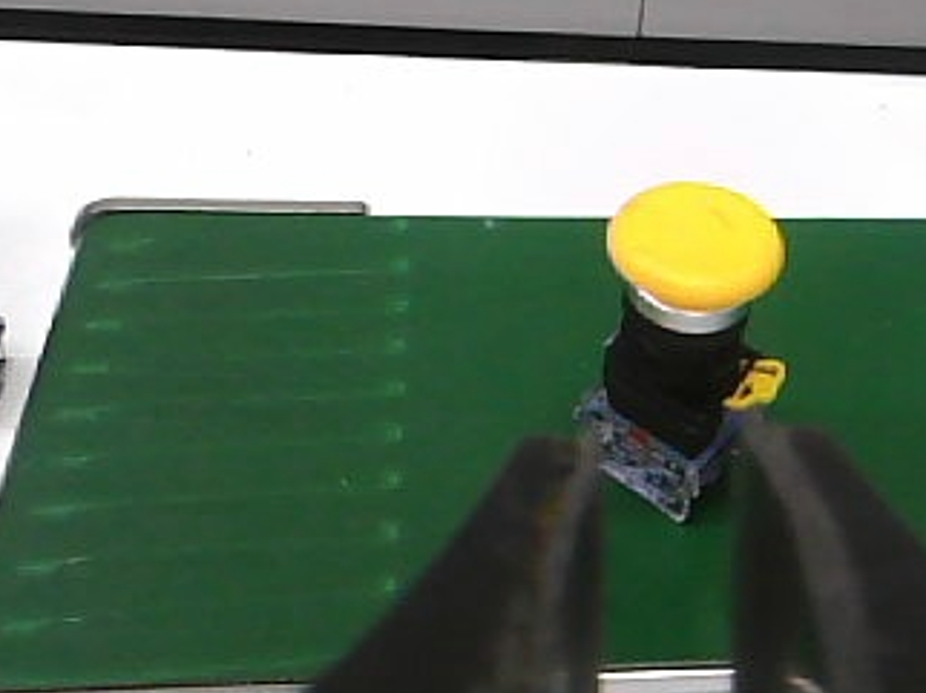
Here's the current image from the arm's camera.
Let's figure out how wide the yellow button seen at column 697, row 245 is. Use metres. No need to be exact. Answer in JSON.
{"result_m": 0.04}

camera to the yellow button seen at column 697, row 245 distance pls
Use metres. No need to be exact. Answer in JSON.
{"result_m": 0.30}

